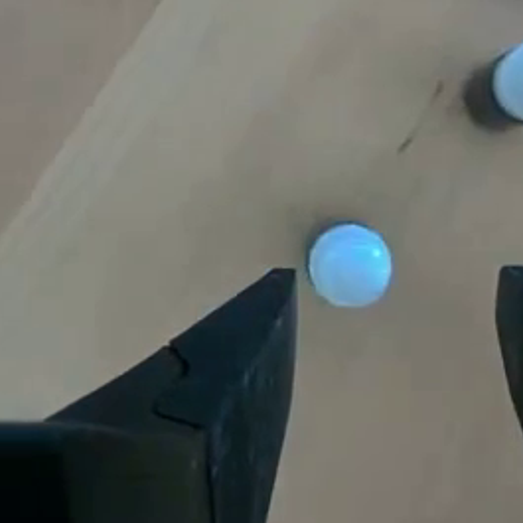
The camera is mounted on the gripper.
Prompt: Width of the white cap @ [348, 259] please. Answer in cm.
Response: 1.8 centimeters

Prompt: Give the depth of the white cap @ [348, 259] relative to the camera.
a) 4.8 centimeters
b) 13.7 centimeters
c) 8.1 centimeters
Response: b

